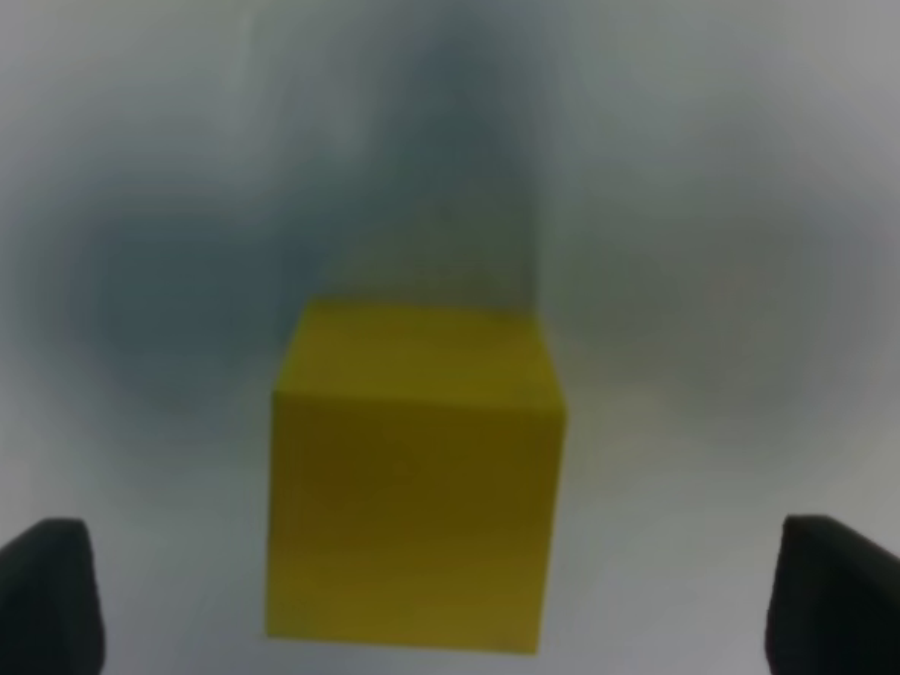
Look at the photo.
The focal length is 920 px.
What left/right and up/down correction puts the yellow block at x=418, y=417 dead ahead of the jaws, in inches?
left by 0.1 inches, up by 0.7 inches
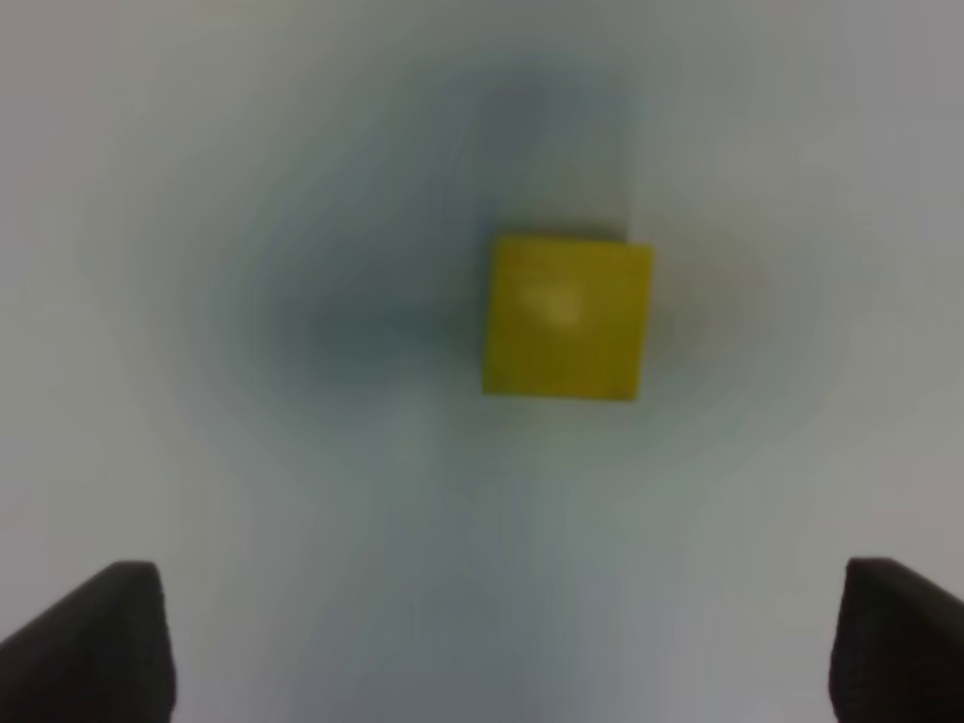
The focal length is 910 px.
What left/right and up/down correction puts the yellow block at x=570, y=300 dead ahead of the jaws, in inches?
right by 0.7 inches, up by 0.2 inches
